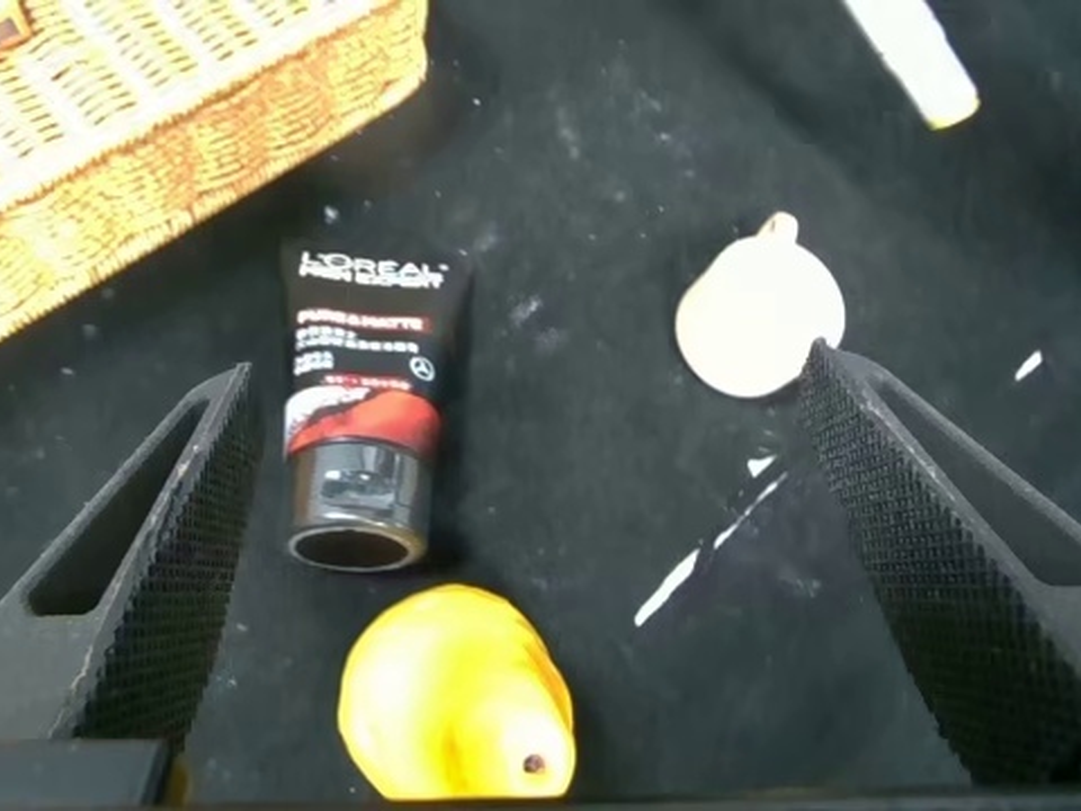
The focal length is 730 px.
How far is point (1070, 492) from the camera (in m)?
0.314
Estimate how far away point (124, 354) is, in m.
0.269
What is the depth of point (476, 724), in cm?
18.1
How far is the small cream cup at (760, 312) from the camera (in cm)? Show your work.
Real size ≈ 6.4 cm
Edge pixels: (687, 364), (825, 267)
Apparent size = √((825 - 687)² + (364 - 267)²) = 169 px
Distance from the camera = focal length · real size / apparent size = 730 · 6.4 / 169 = 27.6 cm
